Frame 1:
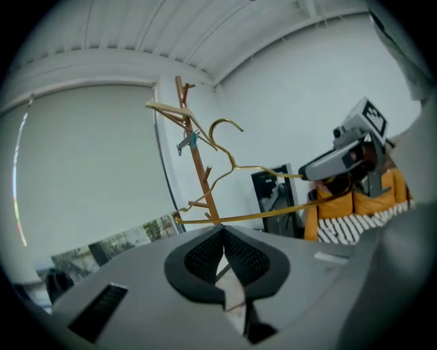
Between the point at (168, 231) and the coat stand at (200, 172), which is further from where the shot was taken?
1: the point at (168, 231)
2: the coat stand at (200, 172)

1

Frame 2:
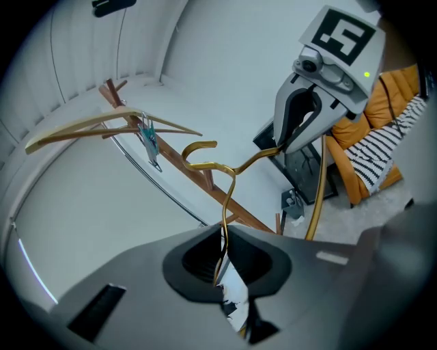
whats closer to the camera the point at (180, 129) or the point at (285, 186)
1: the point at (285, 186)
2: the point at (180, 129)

2

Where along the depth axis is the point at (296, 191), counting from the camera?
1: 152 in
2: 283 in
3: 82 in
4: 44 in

4

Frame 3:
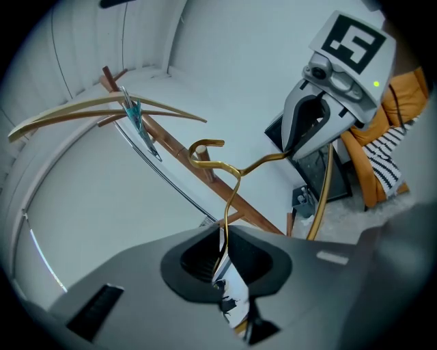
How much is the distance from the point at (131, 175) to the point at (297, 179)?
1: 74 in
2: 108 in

1

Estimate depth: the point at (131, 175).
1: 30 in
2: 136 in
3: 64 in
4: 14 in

1

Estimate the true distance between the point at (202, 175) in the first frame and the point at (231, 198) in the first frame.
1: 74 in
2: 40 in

2

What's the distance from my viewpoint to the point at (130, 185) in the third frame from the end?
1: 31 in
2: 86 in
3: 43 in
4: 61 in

1

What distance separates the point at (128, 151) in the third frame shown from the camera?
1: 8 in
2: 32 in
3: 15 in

2

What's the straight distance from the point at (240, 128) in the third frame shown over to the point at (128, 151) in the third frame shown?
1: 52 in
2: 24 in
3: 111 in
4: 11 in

1

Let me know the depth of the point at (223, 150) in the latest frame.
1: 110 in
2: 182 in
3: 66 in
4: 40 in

4

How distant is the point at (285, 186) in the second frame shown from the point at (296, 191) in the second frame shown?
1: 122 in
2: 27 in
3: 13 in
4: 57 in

3

